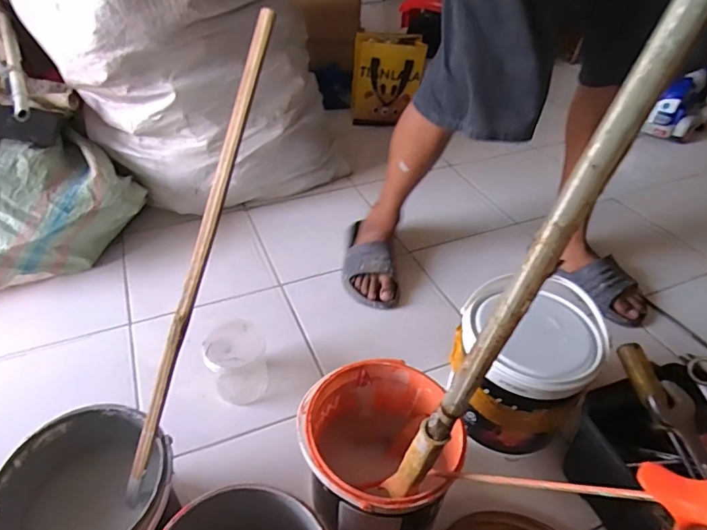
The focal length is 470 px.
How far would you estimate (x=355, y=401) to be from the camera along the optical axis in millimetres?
632

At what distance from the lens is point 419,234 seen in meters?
1.10

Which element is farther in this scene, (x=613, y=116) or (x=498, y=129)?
(x=498, y=129)

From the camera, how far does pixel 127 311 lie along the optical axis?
0.89 meters

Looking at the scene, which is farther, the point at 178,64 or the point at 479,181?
the point at 479,181

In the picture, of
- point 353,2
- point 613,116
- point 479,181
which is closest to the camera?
point 613,116

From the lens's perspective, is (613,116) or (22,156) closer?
(613,116)

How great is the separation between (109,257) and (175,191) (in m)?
0.20

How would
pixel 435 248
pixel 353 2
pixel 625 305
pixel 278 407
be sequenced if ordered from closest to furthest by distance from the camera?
pixel 278 407 → pixel 625 305 → pixel 435 248 → pixel 353 2

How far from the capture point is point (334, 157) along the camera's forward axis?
1.21 m

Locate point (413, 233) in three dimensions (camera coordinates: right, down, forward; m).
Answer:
(0.136, -0.072, 1.096)

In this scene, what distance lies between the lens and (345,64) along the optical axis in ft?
5.16

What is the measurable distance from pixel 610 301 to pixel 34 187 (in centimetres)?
109.2

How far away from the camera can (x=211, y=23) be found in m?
0.84

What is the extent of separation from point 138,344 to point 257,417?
303 millimetres

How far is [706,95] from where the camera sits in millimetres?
1489

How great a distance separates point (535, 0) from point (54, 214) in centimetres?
83.7

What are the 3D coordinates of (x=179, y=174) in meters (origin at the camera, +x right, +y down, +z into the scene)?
(-0.386, -0.199, 1.021)

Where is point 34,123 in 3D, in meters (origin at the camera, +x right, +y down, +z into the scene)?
(-0.569, -0.253, 0.806)

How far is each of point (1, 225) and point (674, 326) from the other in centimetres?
125.3

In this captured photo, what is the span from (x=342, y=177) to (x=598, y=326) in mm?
781

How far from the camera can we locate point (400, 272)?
1.00 m

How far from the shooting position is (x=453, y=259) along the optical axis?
1.04 meters
